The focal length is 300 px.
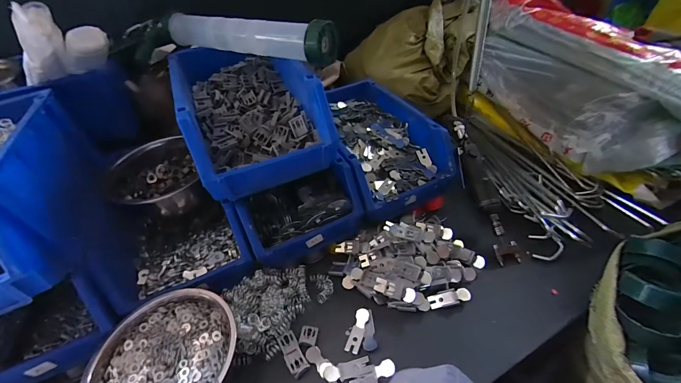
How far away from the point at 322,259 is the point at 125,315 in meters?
0.305

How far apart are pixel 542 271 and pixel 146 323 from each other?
2.013ft

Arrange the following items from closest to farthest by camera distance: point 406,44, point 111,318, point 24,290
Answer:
point 24,290 → point 111,318 → point 406,44

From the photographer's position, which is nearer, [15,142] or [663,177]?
[15,142]

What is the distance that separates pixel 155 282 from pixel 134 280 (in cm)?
3.2

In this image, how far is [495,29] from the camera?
0.805 meters

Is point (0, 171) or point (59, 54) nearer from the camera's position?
point (0, 171)

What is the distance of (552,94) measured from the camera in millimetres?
628

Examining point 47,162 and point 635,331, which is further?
point 47,162

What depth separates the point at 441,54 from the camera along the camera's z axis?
793 millimetres

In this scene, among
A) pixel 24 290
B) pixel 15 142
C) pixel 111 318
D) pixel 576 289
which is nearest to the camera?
pixel 24 290

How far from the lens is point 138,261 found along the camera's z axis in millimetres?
523

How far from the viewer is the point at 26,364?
40.8 centimetres

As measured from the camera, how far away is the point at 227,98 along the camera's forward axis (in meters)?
0.565

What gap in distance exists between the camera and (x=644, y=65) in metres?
0.499

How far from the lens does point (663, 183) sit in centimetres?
54.6

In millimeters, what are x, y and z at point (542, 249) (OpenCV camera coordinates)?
(342, 98, 516)

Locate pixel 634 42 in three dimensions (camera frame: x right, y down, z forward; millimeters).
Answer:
(545, -277, 563)

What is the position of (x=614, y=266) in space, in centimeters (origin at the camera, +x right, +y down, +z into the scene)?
(37.2, 10.2, 41.3)

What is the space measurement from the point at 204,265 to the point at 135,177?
24.5 centimetres

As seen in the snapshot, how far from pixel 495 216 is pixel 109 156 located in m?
0.744

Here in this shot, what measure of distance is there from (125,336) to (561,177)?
82.3 centimetres

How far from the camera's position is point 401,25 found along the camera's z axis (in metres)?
0.873
